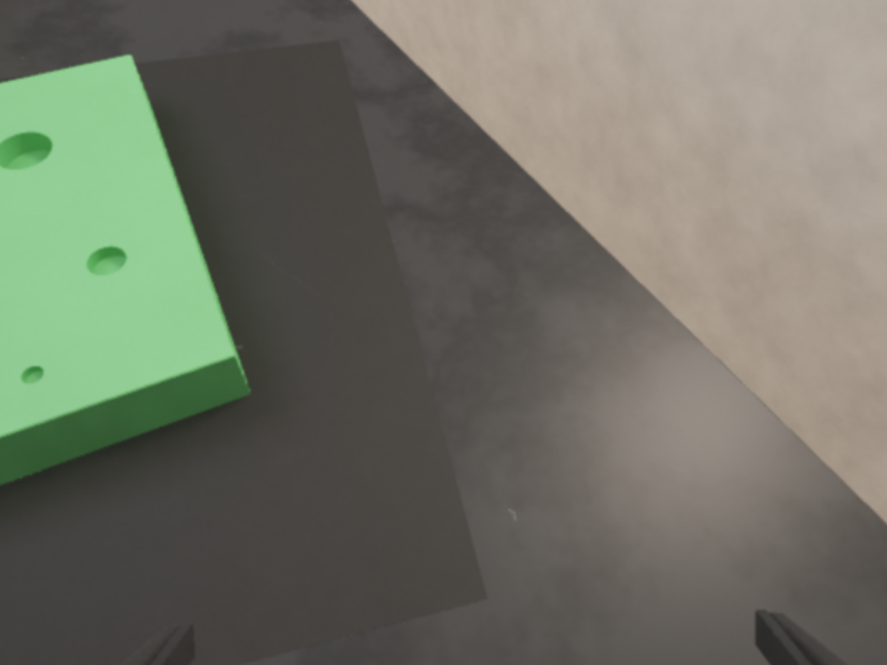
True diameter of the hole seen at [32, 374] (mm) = 7
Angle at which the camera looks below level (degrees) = 56
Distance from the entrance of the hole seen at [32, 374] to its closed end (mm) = 3
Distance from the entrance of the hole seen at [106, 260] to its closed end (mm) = 6
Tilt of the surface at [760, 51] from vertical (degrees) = 0
